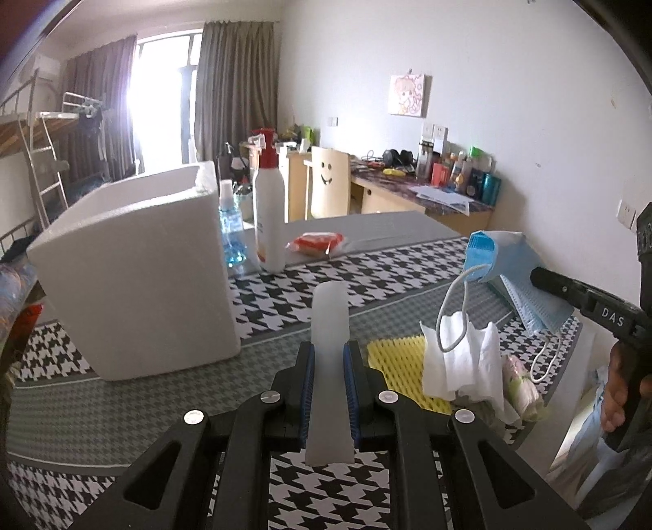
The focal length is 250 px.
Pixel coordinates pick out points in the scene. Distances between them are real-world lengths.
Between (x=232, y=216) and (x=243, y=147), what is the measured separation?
10.385ft

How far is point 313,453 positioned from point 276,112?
13.039 feet

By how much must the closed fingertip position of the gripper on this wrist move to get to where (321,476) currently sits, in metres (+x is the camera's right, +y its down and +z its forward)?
(-0.004, 0.108, 0.017)

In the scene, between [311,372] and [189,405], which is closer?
[311,372]

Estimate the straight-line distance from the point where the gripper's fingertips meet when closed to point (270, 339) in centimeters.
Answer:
14.3

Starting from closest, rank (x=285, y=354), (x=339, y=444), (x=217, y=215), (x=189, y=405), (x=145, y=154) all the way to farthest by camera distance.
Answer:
(x=339, y=444) → (x=217, y=215) → (x=189, y=405) → (x=285, y=354) → (x=145, y=154)

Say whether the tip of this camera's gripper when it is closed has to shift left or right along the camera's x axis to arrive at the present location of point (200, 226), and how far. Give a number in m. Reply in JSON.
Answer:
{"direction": "left", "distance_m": 0.083}

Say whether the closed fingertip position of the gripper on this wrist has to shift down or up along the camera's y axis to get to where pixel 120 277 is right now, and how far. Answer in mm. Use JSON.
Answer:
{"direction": "up", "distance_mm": 39}

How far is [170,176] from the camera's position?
0.237 m

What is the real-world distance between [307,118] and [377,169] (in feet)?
5.685

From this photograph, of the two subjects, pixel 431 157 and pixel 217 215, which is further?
pixel 431 157

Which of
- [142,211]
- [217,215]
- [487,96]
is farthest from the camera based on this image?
[487,96]

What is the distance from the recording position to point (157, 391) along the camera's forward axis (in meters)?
0.183

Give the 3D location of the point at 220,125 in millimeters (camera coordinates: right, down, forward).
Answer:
(-1497, -2215, 2755)

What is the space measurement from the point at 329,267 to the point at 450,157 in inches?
44.26

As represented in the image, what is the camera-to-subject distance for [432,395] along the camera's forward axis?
0.602 feet

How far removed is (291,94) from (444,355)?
11.265ft

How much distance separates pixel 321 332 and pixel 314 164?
51.44 inches

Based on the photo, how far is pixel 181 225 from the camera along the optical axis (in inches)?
5.51

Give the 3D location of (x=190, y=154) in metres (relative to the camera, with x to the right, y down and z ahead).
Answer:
(-1.990, -1.881, 2.882)

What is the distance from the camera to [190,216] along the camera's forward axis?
140 millimetres

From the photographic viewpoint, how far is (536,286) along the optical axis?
0.169 meters

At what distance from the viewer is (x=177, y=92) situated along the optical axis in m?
2.250

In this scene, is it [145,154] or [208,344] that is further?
[145,154]

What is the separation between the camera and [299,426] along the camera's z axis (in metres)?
0.067

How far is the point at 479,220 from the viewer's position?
3.059ft

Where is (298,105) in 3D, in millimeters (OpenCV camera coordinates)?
(-355, -2142, 2447)
